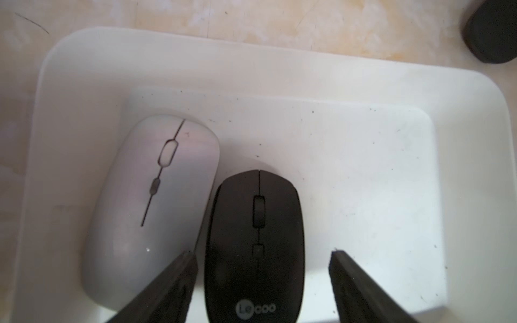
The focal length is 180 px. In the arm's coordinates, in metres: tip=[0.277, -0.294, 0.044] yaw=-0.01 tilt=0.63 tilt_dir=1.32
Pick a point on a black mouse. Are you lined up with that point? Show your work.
Black mouse: pixel (255, 245)
Going straight down, the gripper lands at: (260, 261)
Error right in the picture ≈ -0.003 m
Error up in the picture ≈ 0.008 m
Picture right, in the arm's axes = (cos(yaw), sin(yaw)) = (cos(-0.01), sin(-0.01)) = (1.000, -0.010)
Picture up, in the arm's axes = (-sin(yaw), cos(yaw)) = (0.010, 1.000)
Move = error right · picture right + error up · picture up = -0.003 · (1.000, -0.010) + 0.008 · (0.010, 1.000) = (-0.003, 0.008) m
Goal = tip + move = (0.277, -0.294) + (-0.003, 0.008) = (0.274, -0.286) m
Distance to move = √((-0.003)² + 0.008²) = 0.009 m
Lined up (within 0.02 m)? 0.009 < 0.02, so yes
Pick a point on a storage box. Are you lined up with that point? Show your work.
Storage box: pixel (363, 168)
Going straight down, the gripper lands at: (260, 261)
Error right in the picture ≈ 0.089 m
Error up in the picture ≈ 0.050 m
Picture right, in the arm's axes = (cos(yaw), sin(yaw)) = (cos(-0.01), sin(-0.01)) = (1.000, -0.010)
Picture up, in the arm's axes = (-sin(yaw), cos(yaw)) = (0.010, 1.000)
Move = error right · picture right + error up · picture up = 0.089 · (1.000, -0.010) + 0.050 · (0.010, 1.000) = (0.089, 0.049) m
Goal = tip + move = (0.277, -0.294) + (0.089, 0.049) = (0.366, -0.245) m
Distance to move = √(0.089² + 0.049²) = 0.102 m
Lined up (within 0.02 m)? 0.102 ≥ 0.02, so no
